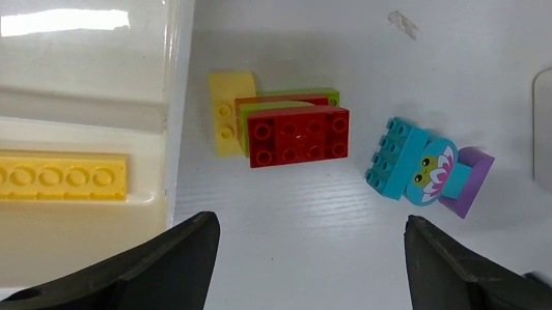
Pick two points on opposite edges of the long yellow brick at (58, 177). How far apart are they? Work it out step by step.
Real size ≈ 3.3 cm
Endpoints: (58, 152), (58, 199)
Size in the image = 199 − 152 = 47 px
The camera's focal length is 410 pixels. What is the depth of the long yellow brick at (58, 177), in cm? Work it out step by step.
Depth = focal length × real size / size in the image = 410 × 3.3 / 47 = 28.8 cm
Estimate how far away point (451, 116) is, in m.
0.37
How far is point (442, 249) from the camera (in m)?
0.10
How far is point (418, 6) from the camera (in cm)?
32.5
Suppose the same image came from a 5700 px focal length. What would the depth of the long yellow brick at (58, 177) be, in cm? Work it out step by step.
Depth = focal length × real size / size in the image = 5700 × 3.3 / 47 = 400.2 cm
